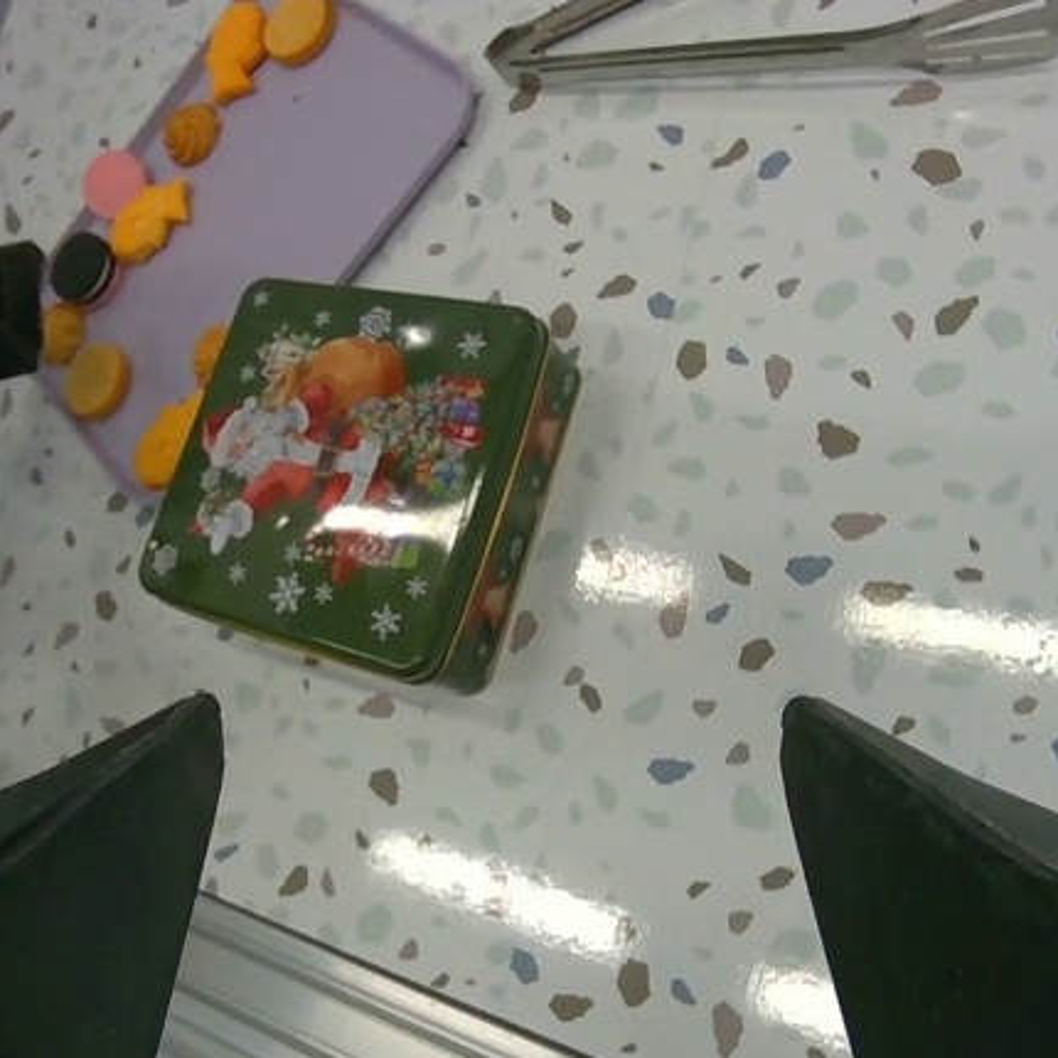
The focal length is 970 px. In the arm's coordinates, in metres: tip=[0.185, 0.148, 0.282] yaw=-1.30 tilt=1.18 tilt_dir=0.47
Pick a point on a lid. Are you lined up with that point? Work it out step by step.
Lid: pixel (328, 515)
Where the gripper would land if lowered vertically: (797, 809)
Error right in the image ≈ -0.181 m
Error up in the image ≈ 0.128 m
Image right, in the arm's axes = (cos(yaw), sin(yaw)) = (cos(-1.30), sin(-1.30)) = (0.267, -0.964)
Image up, in the arm's axes = (-sin(yaw), cos(yaw)) = (0.964, 0.267)
Move = error right × image right + error up × image up = -0.181 × (0.267, -0.964) + 0.128 × (0.964, 0.267) = (0.075, 0.209) m
New position = tip + move = (0.185, 0.148) + (0.075, 0.209) = (0.260, 0.357) m
Length of the move = √(0.075² + 0.209²) = 0.222 m
Lined up (within 0.02 m)? 0.222 ≥ 0.02, so no
